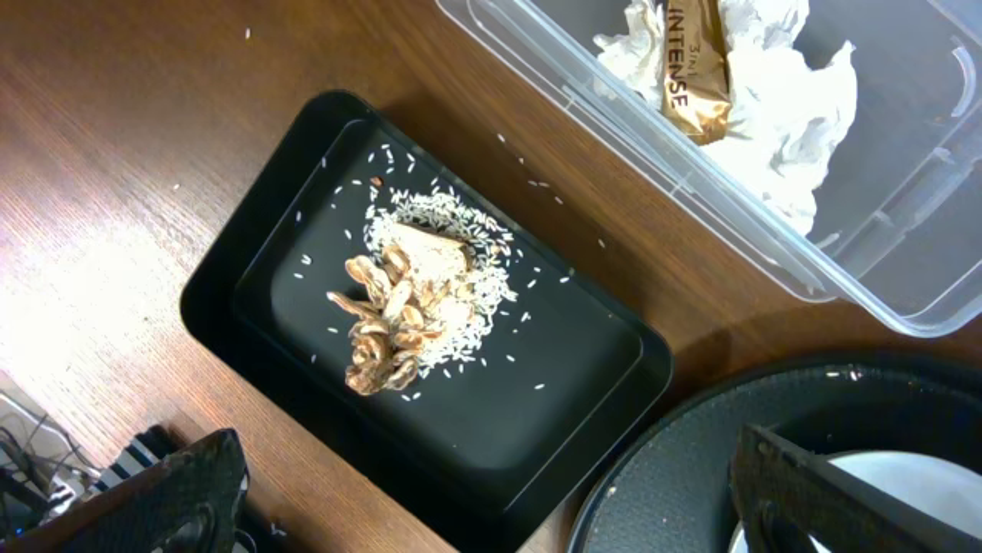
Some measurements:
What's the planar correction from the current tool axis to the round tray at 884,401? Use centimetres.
The alignment correction needed for the round tray at 884,401 in the gripper frame is 24.8 cm right and 13.5 cm down.
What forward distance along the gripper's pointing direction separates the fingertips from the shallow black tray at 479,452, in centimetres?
18.7 cm forward.
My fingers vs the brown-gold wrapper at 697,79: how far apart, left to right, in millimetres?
114 mm right to line up with the brown-gold wrapper at 697,79.
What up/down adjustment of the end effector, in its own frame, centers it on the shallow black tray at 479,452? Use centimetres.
For the arm to point straight at the shallow black tray at 479,452, its up/down shift in the gripper's own frame is 18.9 cm down.
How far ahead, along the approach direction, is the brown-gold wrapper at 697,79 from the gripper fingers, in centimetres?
The brown-gold wrapper at 697,79: 22.5 cm.
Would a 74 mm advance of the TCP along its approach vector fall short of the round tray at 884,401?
yes
